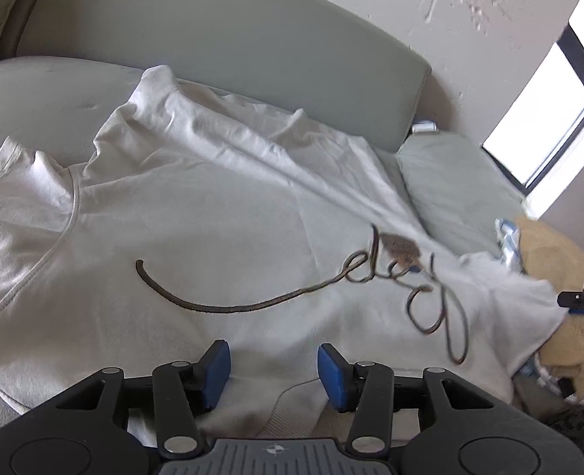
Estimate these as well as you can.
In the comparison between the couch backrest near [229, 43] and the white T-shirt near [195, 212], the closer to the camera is the white T-shirt.
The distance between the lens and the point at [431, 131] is 66.7 cm.
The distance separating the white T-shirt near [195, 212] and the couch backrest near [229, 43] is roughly 44.8 cm.
